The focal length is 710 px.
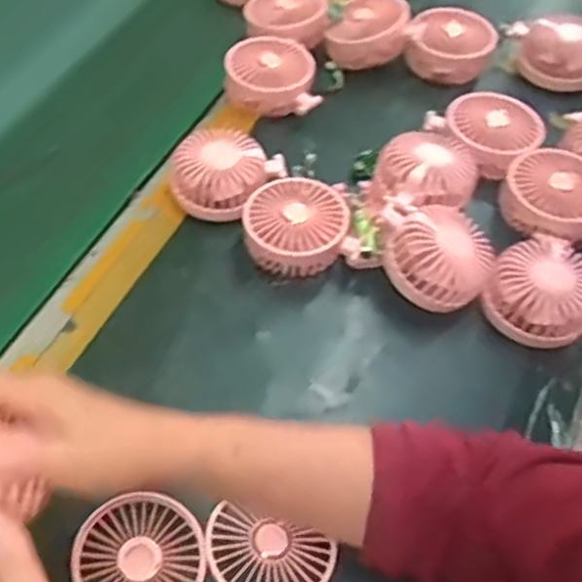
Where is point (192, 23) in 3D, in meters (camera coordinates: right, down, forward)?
(-0.120, -0.318, 0.859)

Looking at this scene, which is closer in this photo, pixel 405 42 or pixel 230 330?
pixel 230 330

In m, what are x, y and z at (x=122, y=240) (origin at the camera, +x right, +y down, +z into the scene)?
(-0.151, -0.045, 0.626)

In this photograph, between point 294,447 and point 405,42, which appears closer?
point 294,447

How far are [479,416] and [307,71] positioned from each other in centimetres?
38.8

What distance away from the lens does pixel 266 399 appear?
0.559 meters

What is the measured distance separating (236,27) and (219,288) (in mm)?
401

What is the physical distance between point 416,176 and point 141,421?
35.7 centimetres

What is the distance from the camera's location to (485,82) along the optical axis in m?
0.828

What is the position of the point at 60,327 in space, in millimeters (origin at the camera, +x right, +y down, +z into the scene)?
(-189, 30, 564)

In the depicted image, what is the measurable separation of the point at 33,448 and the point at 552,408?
41.0cm

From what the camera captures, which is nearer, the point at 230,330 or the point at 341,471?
the point at 341,471

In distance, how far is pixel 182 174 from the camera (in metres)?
0.648

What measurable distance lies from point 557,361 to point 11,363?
437 millimetres

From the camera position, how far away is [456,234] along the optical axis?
1.983 ft

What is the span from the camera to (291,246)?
60.2 cm

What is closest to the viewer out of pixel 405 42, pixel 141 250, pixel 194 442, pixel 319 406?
pixel 194 442

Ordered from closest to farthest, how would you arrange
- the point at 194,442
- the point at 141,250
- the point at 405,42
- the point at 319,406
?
the point at 194,442 → the point at 319,406 → the point at 141,250 → the point at 405,42

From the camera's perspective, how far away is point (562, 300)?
59.1cm

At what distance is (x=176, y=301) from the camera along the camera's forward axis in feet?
1.958

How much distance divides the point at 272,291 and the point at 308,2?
36.6 cm

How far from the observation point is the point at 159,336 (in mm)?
576

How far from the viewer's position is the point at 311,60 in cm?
74.6
